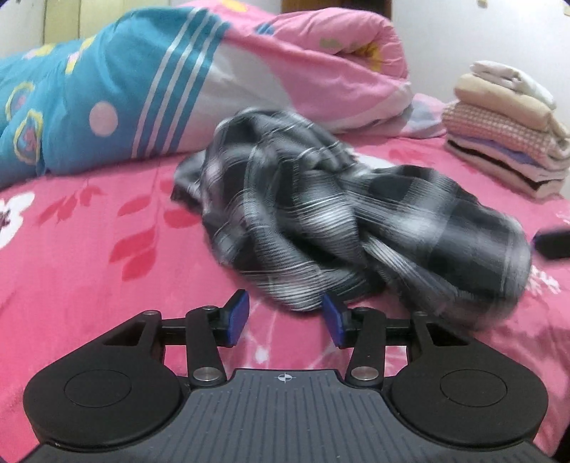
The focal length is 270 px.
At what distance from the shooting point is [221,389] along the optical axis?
58 mm

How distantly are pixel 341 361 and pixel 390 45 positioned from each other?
65.4 centimetres

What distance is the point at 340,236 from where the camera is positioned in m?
0.162

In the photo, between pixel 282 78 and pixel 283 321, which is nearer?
pixel 283 321

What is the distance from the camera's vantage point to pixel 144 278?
19.2 centimetres

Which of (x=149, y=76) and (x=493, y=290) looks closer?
(x=493, y=290)

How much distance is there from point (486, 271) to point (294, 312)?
0.123 meters

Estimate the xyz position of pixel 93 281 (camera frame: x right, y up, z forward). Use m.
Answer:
(-0.165, -0.040, 0.182)

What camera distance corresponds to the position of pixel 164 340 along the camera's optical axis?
8.7 centimetres

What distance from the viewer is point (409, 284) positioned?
0.148 metres

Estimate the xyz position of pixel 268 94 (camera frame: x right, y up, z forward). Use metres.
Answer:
(-0.028, 0.220, 0.377)

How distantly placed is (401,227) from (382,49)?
56.8cm

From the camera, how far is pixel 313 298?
164 mm

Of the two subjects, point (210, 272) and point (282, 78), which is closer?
point (210, 272)

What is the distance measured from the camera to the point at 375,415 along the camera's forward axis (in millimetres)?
49

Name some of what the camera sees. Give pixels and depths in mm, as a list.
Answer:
- crumpled black-and-white plaid shirt (321, 213): 164 mm
- pink flowered bed sheet (89, 285): 178 mm

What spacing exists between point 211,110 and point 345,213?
1.006 ft

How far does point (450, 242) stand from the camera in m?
0.133
